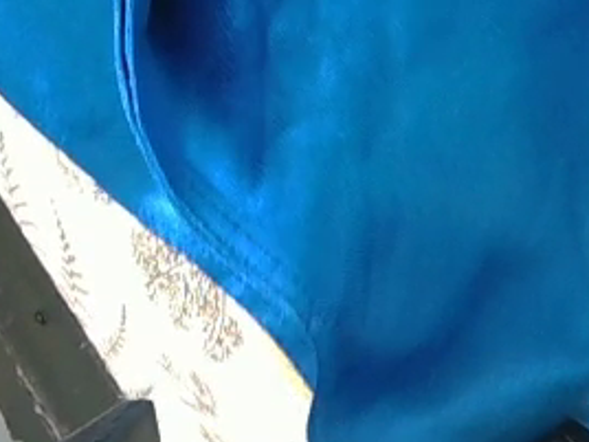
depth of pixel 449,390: 0.139 m
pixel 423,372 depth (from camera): 0.146 m
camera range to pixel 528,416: 0.130 m
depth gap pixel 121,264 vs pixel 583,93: 0.132 m
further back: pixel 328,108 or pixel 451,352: pixel 328,108
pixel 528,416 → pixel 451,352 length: 0.018 m
